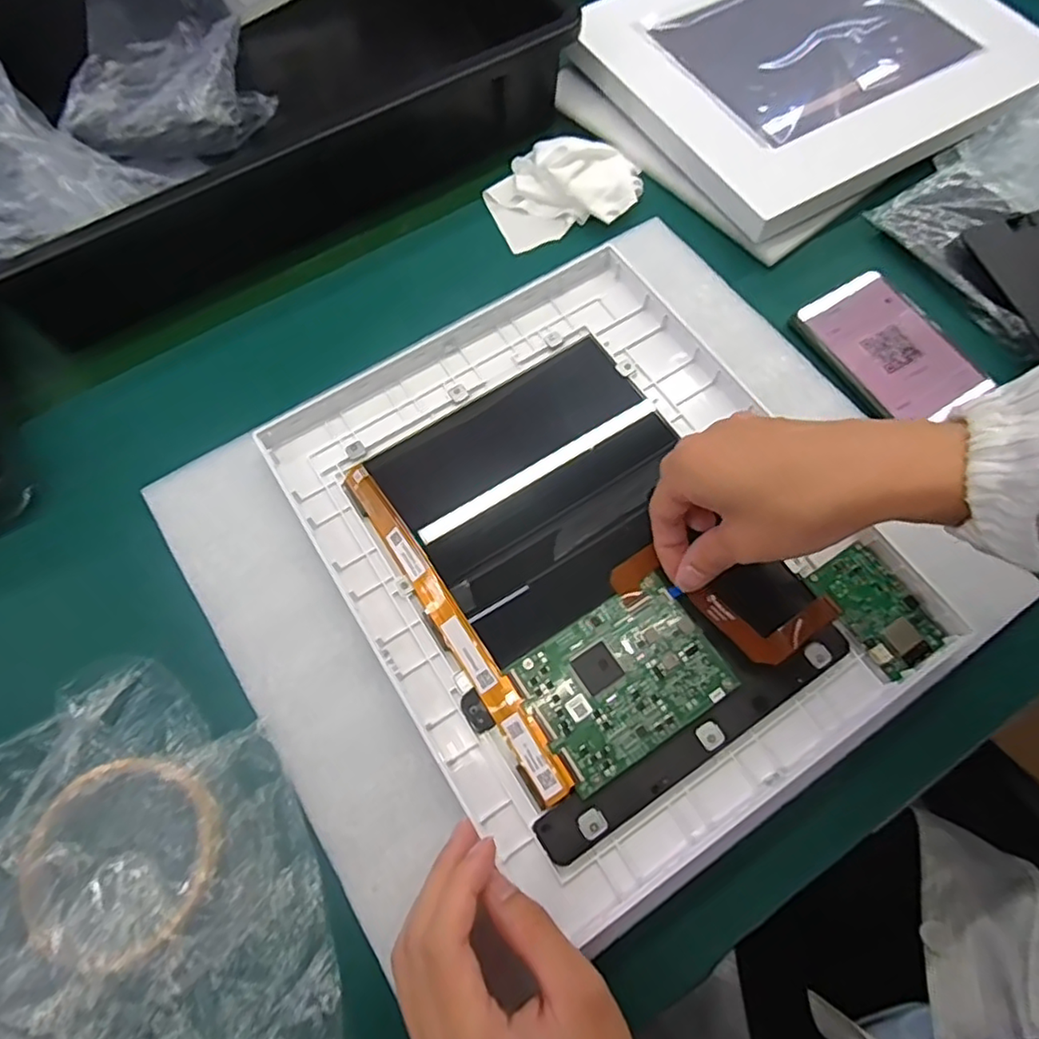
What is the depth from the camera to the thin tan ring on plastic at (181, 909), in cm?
28.1
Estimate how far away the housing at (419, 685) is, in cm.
34.1
